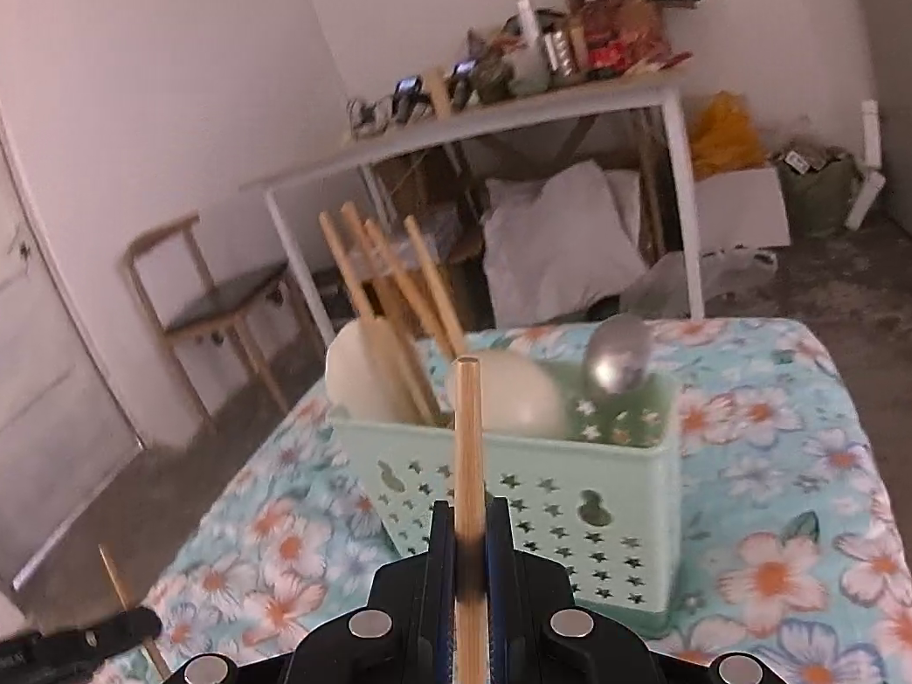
Would a 2 centimetres slot accommodate the metal spoon near (621, 344) widthwise?
no
Straight-line distance, the mint-green utensil holder near (602, 509) to the metal spoon near (621, 344)? Give it in centimeters.
7.7 centimetres
How far from the camera would you say the mint-green utensil holder near (602, 509) is? Give it in centimeters.
22.8 centimetres
